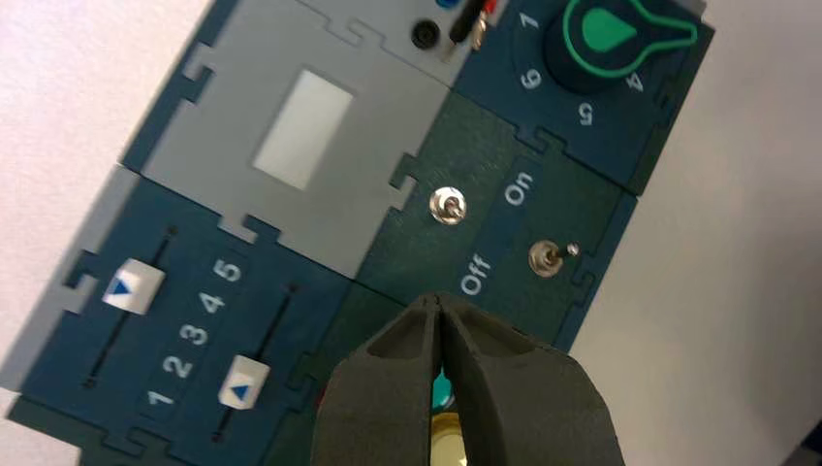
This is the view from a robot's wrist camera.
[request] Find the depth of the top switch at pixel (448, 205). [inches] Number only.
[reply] 8
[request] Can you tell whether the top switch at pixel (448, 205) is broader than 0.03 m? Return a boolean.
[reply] false
